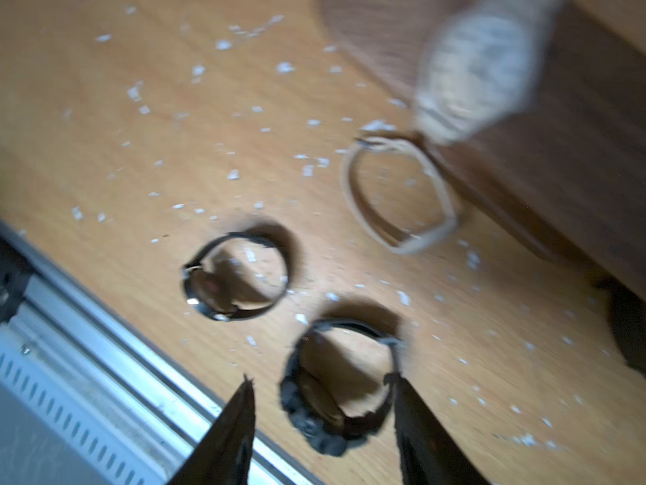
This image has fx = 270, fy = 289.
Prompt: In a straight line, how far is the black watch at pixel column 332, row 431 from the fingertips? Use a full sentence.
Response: The distance from the fingertips to the black watch at pixel column 332, row 431 is 0.081 m.

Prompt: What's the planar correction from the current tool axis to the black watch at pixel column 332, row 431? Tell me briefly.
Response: Go 0.008 m to the right and 0.074 m down.

